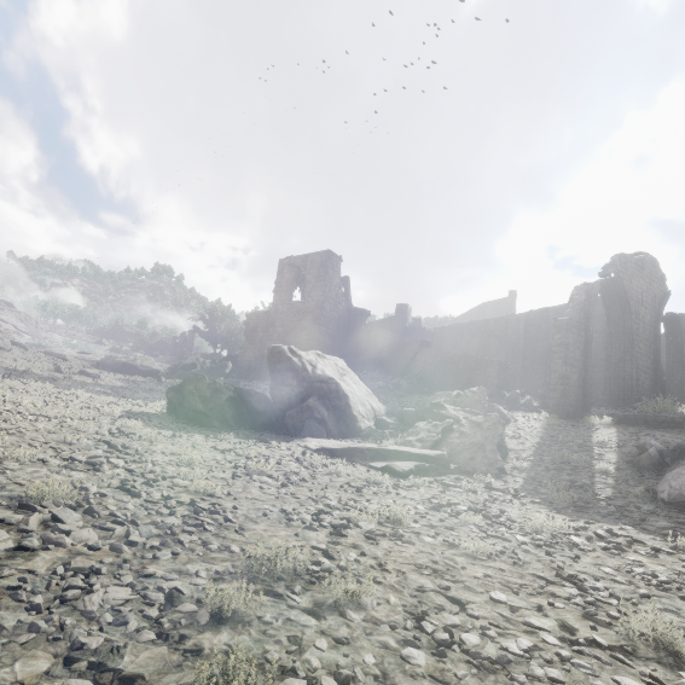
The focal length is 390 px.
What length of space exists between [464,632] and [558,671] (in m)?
0.51

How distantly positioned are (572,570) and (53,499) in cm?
492

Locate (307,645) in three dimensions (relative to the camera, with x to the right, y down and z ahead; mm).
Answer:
(-185, 1601, 1961)

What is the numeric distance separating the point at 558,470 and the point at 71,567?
988cm

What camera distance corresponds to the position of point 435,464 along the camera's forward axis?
9369 millimetres

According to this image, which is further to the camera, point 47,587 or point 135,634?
point 47,587

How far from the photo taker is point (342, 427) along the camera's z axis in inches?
569

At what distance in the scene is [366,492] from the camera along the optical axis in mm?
6492

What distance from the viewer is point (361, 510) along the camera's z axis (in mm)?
5148

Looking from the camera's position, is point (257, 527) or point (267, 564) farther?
point (257, 527)

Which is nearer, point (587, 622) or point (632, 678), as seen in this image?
point (632, 678)

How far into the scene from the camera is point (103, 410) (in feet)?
35.4

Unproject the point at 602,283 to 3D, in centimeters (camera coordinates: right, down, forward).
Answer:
(1154, -257, 1762)

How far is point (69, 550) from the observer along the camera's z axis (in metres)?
2.54

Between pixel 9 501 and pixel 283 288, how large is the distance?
3253cm

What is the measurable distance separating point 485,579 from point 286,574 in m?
1.74

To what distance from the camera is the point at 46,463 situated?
4664 mm

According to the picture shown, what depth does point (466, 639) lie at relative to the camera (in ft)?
7.39

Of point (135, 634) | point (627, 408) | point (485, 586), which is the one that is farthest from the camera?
point (627, 408)

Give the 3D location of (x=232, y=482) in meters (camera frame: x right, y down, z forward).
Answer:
(-1.67, 2.14, 5.72)

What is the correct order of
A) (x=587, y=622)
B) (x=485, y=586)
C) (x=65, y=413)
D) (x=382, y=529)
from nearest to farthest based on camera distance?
1. (x=587, y=622)
2. (x=485, y=586)
3. (x=382, y=529)
4. (x=65, y=413)

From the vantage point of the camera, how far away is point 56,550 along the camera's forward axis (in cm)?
250

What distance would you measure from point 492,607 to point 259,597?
171cm
